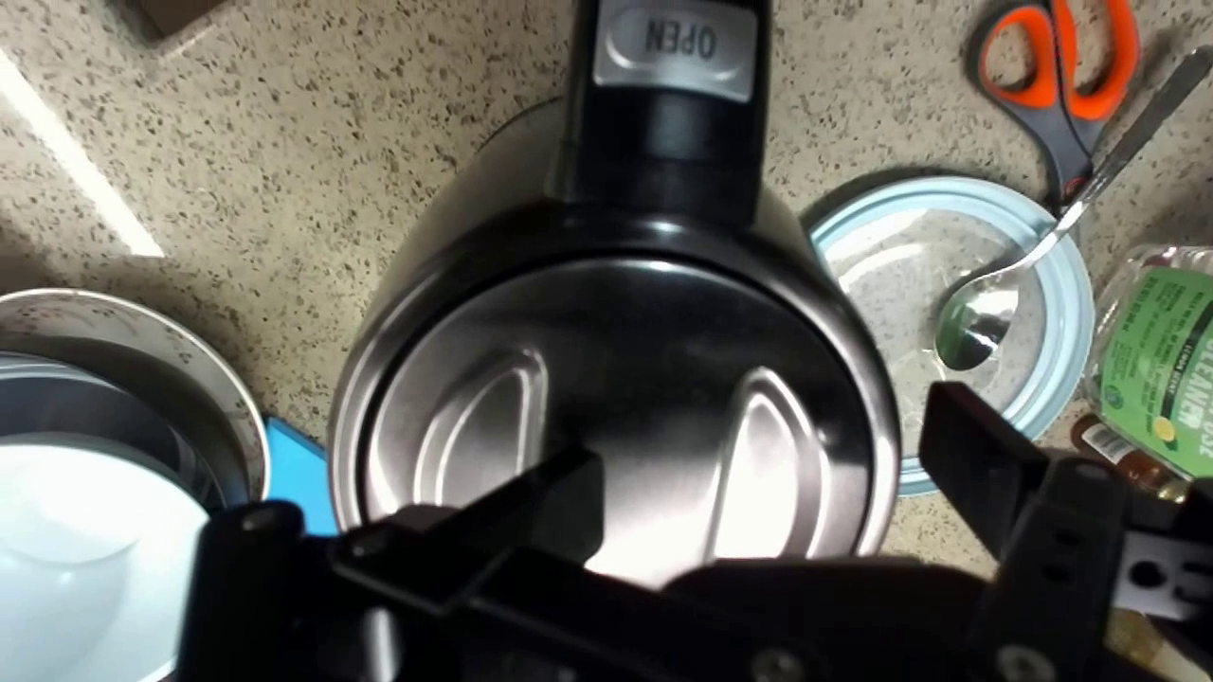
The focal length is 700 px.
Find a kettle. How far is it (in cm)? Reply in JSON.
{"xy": [612, 315], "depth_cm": 13.7}
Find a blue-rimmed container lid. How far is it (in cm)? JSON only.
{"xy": [924, 228], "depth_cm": 36.9}
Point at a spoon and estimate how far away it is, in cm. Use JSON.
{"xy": [979, 309], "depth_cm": 37.1}
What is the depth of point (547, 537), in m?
0.093
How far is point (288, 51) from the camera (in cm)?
33.0
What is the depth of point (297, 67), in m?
0.333
